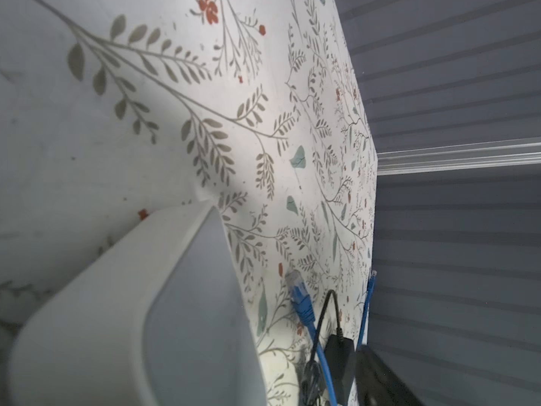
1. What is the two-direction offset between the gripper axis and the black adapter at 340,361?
Go 8.1 cm right and 14.4 cm down.
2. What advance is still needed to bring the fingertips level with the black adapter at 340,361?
Around 10.1 cm forward.
